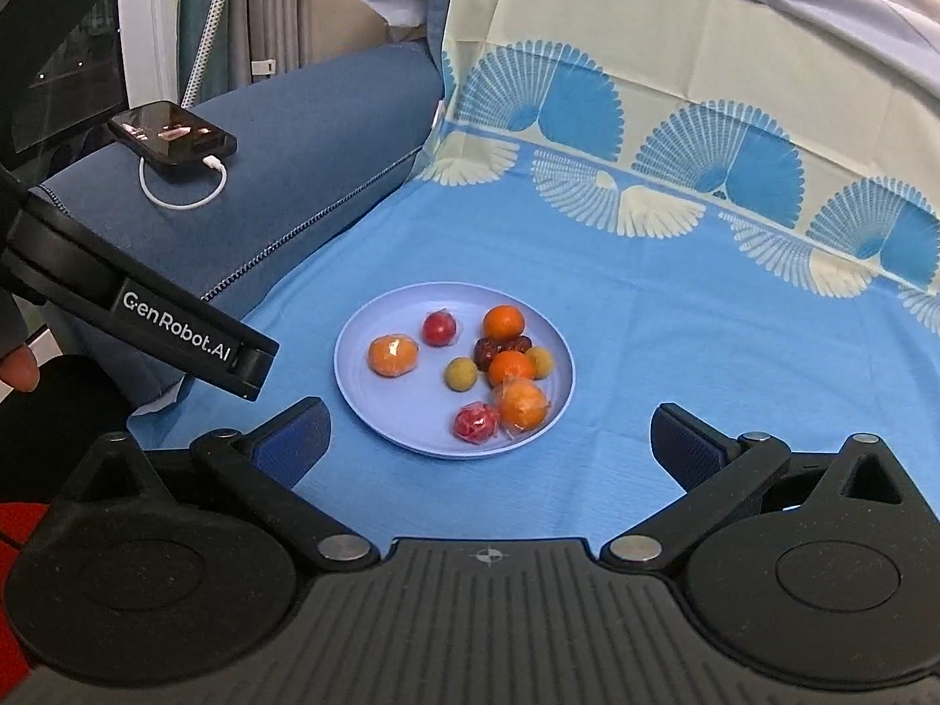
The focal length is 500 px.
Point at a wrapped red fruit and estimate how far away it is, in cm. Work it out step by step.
Position in the image: (476, 421)
Opposite edges: (455, 416), (496, 429)
Size in pixels = √((496 - 455)² + (429 - 416)²) = 43 px
True size ≈ 3.1 cm
Distance = focal length × true size / size in pixels = 500 × 3.1 / 43 = 36.0 cm
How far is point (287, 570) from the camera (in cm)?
5.0
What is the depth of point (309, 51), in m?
1.03
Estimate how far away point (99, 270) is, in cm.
11.3
